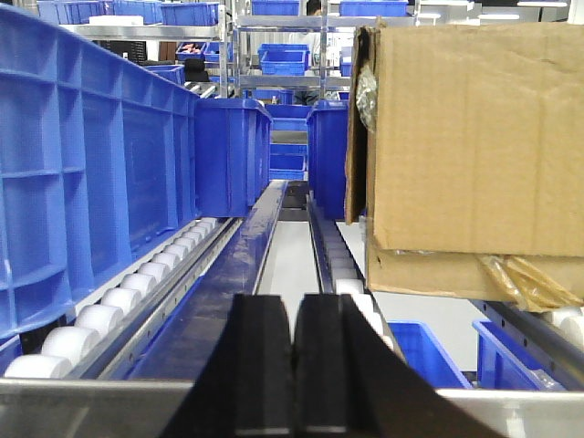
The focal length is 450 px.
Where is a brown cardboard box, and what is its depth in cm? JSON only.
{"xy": [474, 146], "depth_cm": 33.2}
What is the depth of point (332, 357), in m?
0.085
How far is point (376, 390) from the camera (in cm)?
7.2
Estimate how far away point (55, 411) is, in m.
0.208
